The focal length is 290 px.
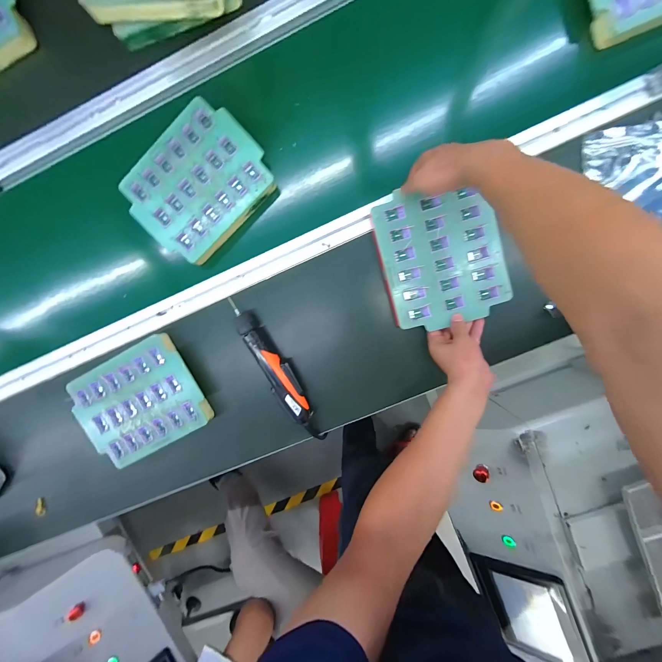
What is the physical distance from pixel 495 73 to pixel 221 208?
3.249ft

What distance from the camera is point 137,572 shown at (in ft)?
2.138

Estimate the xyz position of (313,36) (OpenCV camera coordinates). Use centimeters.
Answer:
(-6.2, -104.1, 102.9)

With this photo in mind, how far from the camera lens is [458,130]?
109.5cm

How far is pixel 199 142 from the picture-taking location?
0.483 metres

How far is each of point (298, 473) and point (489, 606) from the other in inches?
35.92

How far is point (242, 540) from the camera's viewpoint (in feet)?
2.546

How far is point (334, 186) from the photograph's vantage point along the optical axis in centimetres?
152.3

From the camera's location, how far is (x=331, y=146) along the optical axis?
1.357m

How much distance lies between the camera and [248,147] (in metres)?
0.467

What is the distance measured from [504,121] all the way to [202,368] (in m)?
1.235

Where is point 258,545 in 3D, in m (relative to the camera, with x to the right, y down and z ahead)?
(-0.191, 0.563, 0.764)

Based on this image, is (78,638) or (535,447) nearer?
(535,447)

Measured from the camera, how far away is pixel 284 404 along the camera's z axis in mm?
503

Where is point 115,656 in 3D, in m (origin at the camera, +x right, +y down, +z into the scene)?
(-0.447, 0.675, 0.605)

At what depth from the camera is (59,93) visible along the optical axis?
1.812 ft

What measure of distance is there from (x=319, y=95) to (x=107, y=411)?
133.7 centimetres

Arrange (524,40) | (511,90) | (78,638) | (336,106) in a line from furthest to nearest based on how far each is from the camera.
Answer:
(336,106) > (511,90) > (524,40) > (78,638)

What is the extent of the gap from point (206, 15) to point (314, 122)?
95.9 cm

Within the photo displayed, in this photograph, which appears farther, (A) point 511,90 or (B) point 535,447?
(A) point 511,90

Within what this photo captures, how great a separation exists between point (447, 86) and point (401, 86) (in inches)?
7.03

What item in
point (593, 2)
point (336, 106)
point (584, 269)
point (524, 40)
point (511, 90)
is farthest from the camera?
point (336, 106)

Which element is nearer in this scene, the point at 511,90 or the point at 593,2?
the point at 593,2
